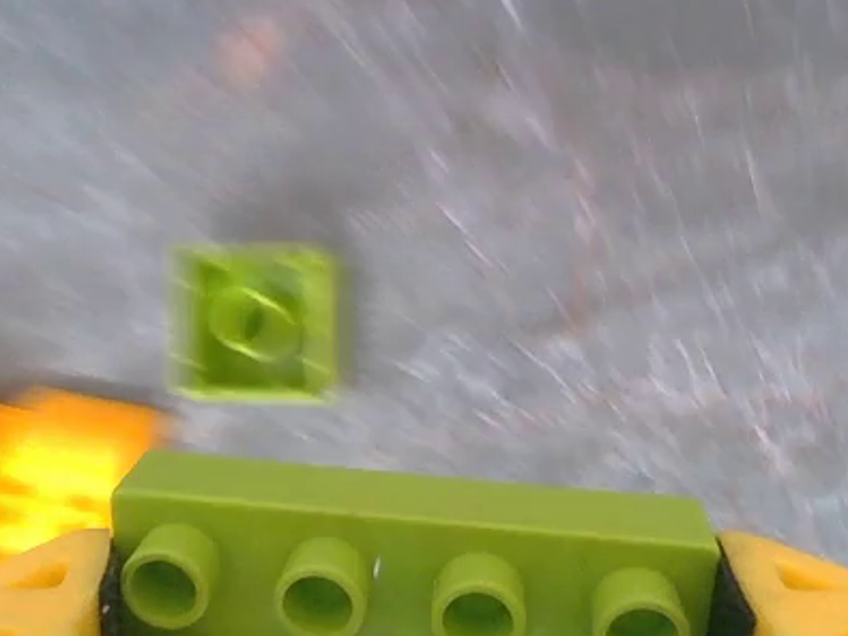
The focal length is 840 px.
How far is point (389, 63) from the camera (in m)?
0.20
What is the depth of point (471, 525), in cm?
8.5
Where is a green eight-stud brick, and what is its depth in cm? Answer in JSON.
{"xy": [411, 626], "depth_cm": 8.7}
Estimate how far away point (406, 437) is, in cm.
19.7
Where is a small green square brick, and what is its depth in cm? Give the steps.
Location: (254, 319)
Opposite edges: (177, 322), (340, 322)
Apparent span = 340 - 177 = 163 px
True span ≈ 3.8 cm
Distance = focal length · true span / apparent span = 840 · 3.8 / 163 = 19.6 cm
